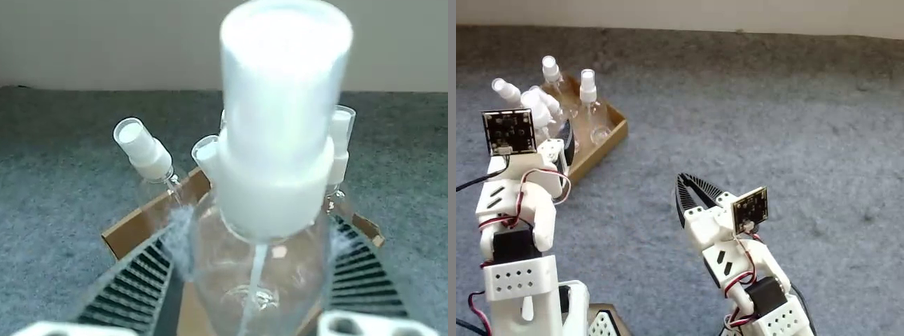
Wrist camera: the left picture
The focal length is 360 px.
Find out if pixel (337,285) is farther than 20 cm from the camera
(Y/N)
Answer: N
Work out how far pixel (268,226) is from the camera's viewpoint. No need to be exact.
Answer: Maybe 8 cm.
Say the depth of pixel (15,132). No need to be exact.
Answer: 46 cm from the camera.
